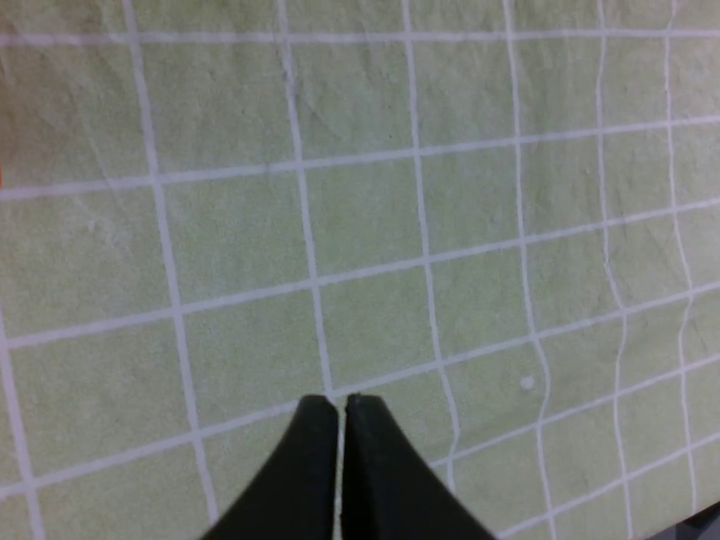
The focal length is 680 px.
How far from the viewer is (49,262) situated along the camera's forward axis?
183 mm

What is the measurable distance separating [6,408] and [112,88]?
93 millimetres

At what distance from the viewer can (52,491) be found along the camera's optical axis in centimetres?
18.7

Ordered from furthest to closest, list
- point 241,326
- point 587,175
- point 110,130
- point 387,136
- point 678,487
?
1. point 678,487
2. point 587,175
3. point 387,136
4. point 241,326
5. point 110,130

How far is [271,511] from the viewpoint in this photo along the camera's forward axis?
0.079m

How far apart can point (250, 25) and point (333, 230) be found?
0.070 meters

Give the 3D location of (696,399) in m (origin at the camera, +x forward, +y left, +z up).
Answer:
(0.340, -0.164, -0.063)

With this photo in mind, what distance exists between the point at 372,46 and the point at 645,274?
6.67 inches

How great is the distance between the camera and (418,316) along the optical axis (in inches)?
9.81

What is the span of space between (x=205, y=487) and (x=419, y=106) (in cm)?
14.9

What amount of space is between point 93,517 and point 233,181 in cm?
10.7

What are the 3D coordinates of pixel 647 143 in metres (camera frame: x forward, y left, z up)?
(0.311, -0.128, 0.056)

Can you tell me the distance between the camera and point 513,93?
26.7 cm

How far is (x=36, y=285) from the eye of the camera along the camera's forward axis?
0.182 metres

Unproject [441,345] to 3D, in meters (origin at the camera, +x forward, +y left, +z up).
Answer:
(0.255, -0.030, -0.028)

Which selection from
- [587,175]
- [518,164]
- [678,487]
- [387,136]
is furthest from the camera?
[678,487]

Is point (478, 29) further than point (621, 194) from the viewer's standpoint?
No

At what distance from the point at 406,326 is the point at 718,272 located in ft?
0.617

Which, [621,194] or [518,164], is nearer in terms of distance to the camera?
[518,164]

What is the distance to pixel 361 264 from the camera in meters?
0.235

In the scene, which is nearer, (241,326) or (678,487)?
(241,326)

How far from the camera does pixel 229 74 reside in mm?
207

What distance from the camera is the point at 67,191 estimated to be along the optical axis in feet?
0.606
